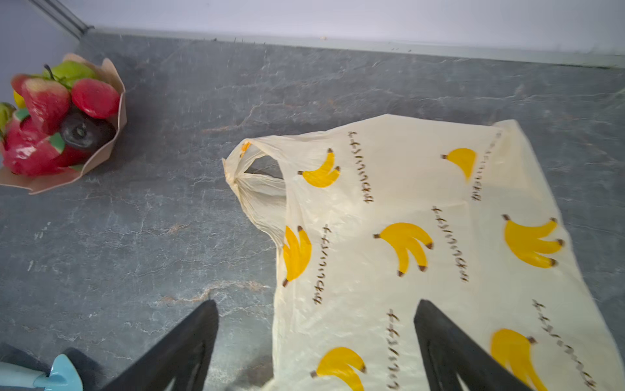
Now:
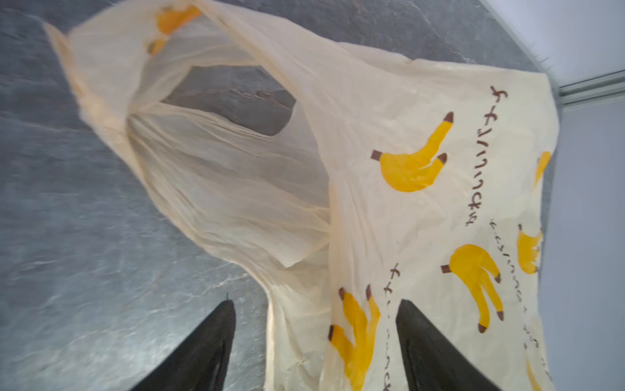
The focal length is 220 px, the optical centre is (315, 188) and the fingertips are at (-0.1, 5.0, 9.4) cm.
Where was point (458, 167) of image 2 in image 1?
[347, 171]
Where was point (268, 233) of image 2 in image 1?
[283, 221]
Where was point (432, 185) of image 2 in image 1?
[335, 182]
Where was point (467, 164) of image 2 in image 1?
[352, 168]
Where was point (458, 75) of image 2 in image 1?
[334, 132]
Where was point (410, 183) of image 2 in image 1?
[321, 182]
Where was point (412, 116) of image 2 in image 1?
[311, 155]
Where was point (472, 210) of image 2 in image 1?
[364, 192]
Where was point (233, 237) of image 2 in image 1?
[268, 223]
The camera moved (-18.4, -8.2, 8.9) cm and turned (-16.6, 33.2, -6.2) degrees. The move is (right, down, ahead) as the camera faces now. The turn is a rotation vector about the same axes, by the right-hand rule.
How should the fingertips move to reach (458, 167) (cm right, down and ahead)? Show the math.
Same point in image 1: (347, 171)
Lens distortion: small
Corrected for the turn = (347, 171) rotated by (16.6, -33.2, 6.2) degrees = (216, 93)
Shift in x = 216 - 458 = -242 px
Pixels from centre = 216 - 315 = -99 px
Depth = (focal length × move right - pixels from centre × move ahead) / shift = (220 × (-18.4) - (-99) × 8.9) / (-242) = (-4048 - (-881.1)) / (-242) = -3166.9 / (-242) = 13.1 cm
Right of the camera = (x - centre x) × depth / focal length = (458 - 315) × 13.1 / 220 = 8.5 cm
Down from the camera = (y - centre y) × depth / focal length = (167 - 188) × 13.1 / 220 = -1.3 cm
From the fingertips = (right, down, depth) - fingertips = (8.5, -1.3, 13.1) - (-0.1, 5.0, 9.4) = (8.6, -6.3, 3.7) cm
Would closing now pinch that exact spot? no
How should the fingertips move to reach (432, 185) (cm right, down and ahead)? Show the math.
Same point in image 1: (335, 182)
Lens distortion: small
Corrected for the turn = (335, 182) rotated by (16.6, -33.2, 6.2) degrees = (199, 103)
Shift in x = 199 - 432 = -233 px
Pixels from centre = 199 - 315 = -116 px
Depth = (focal length × move right - pixels from centre × move ahead) / shift = (220 × (-18.4) - (-116) × 8.9) / (-233) = (-4048 - (-1032.4)) / (-233) = -3015.6 / (-233) = 12.9 cm
Right of the camera = (x - centre x) × depth / focal length = (432 - 315) × 12.9 / 220 = 6.9 cm
Down from the camera = (y - centre y) × depth / focal length = (185 - 188) × 12.9 / 220 = -0.2 cm
From the fingertips = (right, down, depth) - fingertips = (6.9, -0.2, 12.9) - (-0.1, 5.0, 9.4) = (7.0, -5.2, 3.5) cm
Would closing now pinch that exact spot? no
